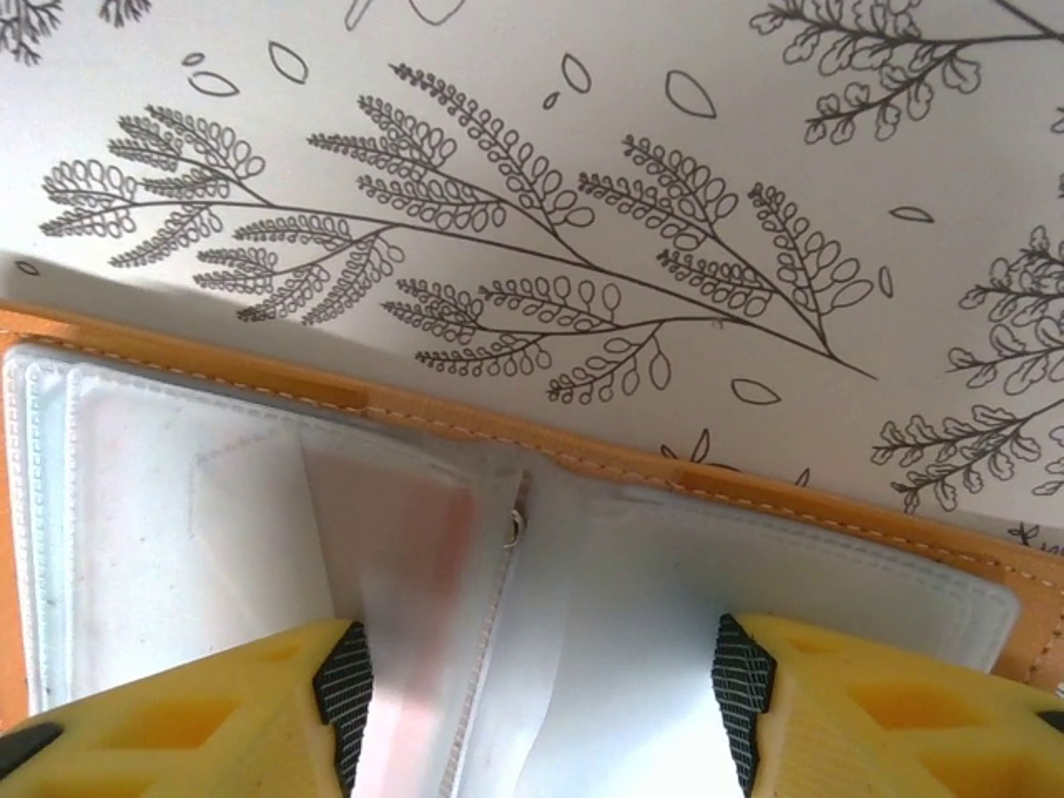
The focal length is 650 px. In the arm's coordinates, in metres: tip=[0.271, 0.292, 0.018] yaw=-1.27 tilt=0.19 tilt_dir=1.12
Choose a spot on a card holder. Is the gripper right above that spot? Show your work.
Card holder: pixel (167, 499)
Going straight down, the gripper lands at: (546, 636)
Gap right in the image ≈ -0.055 m
Gap up in the image ≈ 0.020 m
Image right, in the arm's axes = (cos(yaw), sin(yaw)) = (cos(-1.27), sin(-1.27)) = (0.296, -0.955)
Image up, in the arm's axes = (-sin(yaw), cos(yaw)) = (0.955, 0.296)
Move = gap right × image right + gap up × image up = -0.055 × (0.296, -0.955) + 0.020 × (0.955, 0.296) = (0.003, 0.058) m
Goal = tip + move = (0.271, 0.292) + (0.003, 0.058) = (0.274, 0.350) m
Distance to move = √(0.003² + 0.058²) = 0.058 m
Lined up (within 0.02 m)? 0.058 ≥ 0.02, so no
